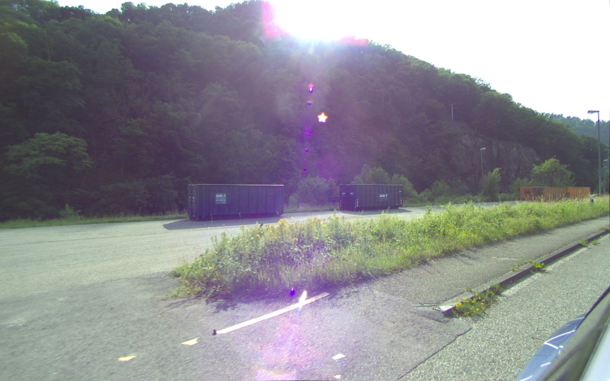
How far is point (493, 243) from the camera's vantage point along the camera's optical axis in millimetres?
7929

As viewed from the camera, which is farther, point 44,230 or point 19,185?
point 19,185

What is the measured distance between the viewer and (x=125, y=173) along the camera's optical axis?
66.0m

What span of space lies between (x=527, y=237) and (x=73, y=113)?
80095 millimetres

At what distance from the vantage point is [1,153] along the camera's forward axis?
58163 mm

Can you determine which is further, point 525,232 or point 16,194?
point 16,194

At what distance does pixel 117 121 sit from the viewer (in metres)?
68.7

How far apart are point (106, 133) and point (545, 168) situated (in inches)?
3619

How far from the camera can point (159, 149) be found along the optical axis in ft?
220

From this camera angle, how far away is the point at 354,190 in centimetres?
3109

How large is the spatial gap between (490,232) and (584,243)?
8.86 ft

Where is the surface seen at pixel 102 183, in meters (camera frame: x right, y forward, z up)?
(-39.52, 62.66, 0.60)

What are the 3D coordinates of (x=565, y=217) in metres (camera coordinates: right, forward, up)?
(10.71, 12.77, -1.21)

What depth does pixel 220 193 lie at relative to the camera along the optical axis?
22.9 m

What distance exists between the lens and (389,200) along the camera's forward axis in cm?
3346

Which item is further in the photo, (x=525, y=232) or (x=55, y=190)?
(x=55, y=190)

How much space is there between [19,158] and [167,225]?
191 ft

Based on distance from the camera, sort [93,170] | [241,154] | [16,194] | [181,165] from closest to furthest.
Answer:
[16,194], [93,170], [181,165], [241,154]

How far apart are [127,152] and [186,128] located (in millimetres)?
14008

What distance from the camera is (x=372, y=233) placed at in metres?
6.96

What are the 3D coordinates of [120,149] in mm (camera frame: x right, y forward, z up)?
(-35957, 62943, 7178)

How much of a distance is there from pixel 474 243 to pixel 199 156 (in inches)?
2781

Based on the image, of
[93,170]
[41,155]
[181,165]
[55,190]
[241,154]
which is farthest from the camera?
[241,154]
